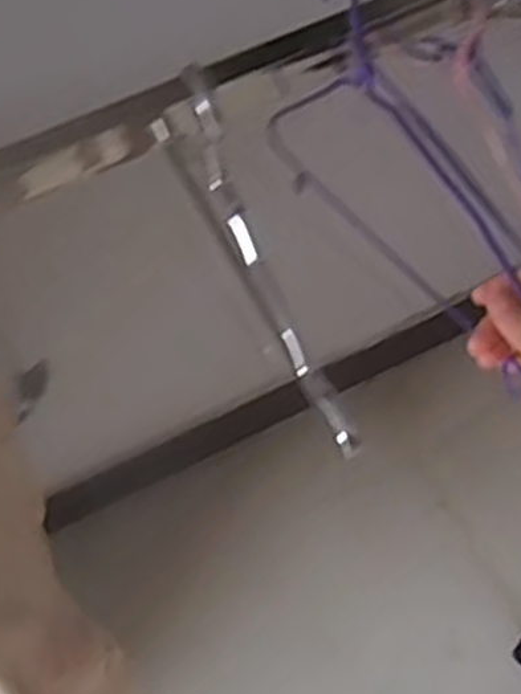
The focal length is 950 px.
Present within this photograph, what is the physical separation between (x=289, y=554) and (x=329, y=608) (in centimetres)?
10.8

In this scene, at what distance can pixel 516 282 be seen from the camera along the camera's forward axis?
0.57 metres

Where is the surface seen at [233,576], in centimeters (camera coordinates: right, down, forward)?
(-4.3, 38.0, 157.9)

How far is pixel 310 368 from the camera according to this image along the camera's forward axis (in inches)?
27.24

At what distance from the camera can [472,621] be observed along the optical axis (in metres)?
1.47

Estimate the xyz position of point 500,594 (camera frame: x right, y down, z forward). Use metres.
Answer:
(0.372, 0.383, 1.454)

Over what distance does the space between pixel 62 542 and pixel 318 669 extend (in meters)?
0.46

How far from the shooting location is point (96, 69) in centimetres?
94.2

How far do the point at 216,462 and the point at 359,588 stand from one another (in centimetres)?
31.2

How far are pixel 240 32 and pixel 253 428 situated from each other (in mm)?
758

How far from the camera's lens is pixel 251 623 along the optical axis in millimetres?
1562

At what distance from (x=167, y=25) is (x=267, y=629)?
3.298 feet

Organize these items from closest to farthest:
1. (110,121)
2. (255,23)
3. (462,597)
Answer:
1. (110,121)
2. (255,23)
3. (462,597)

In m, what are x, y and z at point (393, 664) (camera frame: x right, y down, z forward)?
(0.211, 0.505, 1.506)

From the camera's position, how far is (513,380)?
0.61 meters

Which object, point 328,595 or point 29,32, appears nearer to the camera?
point 29,32

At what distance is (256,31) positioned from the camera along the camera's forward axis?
2.983 feet

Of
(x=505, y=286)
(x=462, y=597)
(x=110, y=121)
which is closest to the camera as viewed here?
(x=505, y=286)

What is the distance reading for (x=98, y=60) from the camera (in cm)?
93.8

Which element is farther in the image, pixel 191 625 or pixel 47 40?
pixel 191 625

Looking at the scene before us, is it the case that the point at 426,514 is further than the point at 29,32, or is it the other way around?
the point at 426,514

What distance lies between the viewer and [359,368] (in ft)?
5.00

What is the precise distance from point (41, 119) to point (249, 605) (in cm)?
91.2
